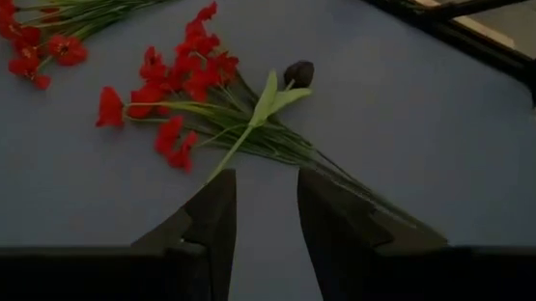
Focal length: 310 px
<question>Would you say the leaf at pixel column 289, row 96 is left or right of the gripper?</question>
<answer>Right</answer>
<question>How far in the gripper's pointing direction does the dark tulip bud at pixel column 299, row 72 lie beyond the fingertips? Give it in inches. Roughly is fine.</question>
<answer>Roughly 11 inches</answer>
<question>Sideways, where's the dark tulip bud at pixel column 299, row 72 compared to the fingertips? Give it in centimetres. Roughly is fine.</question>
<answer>Right 6 centimetres</answer>
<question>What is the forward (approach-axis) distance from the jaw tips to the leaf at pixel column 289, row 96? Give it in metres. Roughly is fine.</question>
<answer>Roughly 0.25 metres</answer>
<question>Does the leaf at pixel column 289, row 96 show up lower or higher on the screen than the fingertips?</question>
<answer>Higher</answer>
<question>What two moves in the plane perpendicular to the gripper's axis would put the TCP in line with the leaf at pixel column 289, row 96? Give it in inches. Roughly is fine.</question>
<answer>Right 2 inches / down 1 inch</answer>
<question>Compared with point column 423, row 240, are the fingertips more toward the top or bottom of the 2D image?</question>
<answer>Top</answer>
